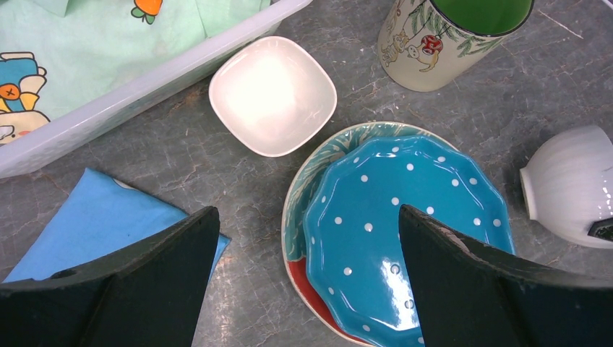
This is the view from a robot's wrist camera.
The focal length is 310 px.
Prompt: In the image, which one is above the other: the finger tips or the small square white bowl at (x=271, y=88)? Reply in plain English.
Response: The small square white bowl at (x=271, y=88) appears above the finger tips in the image.

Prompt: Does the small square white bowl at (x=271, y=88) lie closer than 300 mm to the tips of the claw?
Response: yes

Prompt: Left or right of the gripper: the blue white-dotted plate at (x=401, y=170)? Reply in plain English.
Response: The answer is right.

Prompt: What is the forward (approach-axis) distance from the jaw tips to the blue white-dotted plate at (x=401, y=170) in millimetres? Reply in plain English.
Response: 118 mm.

